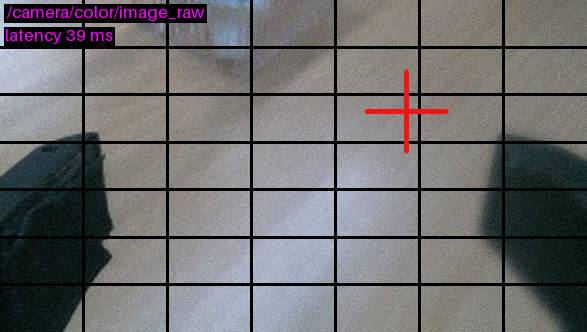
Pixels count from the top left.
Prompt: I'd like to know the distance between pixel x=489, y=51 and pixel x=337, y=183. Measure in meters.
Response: about 0.136 m

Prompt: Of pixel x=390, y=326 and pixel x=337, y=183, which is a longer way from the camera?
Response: pixel x=337, y=183

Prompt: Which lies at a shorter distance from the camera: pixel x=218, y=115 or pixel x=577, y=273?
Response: pixel x=577, y=273

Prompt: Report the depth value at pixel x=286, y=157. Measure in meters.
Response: about 0.224 m

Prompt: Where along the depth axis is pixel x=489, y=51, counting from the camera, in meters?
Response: about 0.283 m

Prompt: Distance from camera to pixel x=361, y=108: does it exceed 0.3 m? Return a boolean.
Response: false

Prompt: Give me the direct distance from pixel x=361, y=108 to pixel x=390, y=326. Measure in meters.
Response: about 0.111 m

